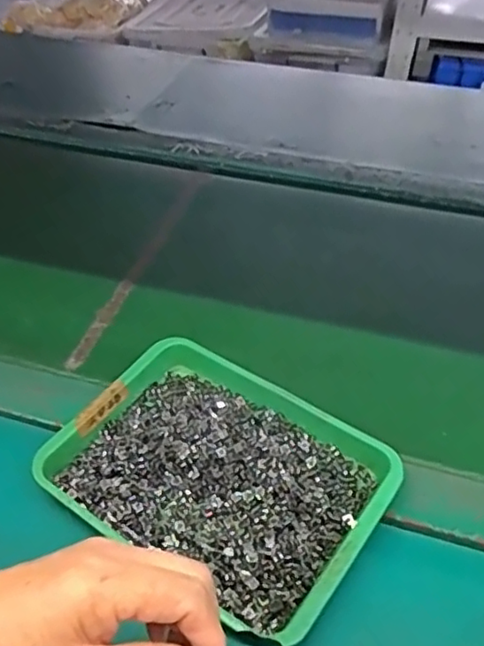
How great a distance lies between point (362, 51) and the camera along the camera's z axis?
227.3 centimetres

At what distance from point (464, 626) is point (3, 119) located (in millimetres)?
878

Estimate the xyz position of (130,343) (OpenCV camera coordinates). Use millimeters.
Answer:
(-105, 20, 594)

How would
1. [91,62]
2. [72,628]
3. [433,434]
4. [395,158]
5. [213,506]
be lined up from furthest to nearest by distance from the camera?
1. [91,62]
2. [395,158]
3. [433,434]
4. [213,506]
5. [72,628]

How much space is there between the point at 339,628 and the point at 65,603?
20.1cm

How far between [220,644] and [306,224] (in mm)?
554

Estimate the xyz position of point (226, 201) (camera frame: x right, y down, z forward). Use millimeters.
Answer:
(-18, -144, 765)

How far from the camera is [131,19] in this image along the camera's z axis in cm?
246.6

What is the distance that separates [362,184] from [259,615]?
55.5 centimetres

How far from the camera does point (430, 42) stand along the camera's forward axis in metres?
2.42

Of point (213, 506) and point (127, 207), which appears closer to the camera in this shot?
point (213, 506)

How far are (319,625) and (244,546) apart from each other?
6.5 cm

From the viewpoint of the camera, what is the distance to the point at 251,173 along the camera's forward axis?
81.6 centimetres

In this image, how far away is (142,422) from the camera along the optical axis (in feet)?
1.54

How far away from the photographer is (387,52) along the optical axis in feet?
7.25

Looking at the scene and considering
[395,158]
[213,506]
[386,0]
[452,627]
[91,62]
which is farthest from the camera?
[386,0]

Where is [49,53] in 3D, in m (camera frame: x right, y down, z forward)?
(-0.323, -0.451, 1.084)

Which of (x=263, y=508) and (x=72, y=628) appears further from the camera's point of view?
(x=263, y=508)

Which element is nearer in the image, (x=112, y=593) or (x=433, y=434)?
(x=112, y=593)

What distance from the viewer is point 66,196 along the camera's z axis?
0.86m

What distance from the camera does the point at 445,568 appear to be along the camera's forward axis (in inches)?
15.91

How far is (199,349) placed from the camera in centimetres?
51.4

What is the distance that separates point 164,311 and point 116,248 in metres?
0.40
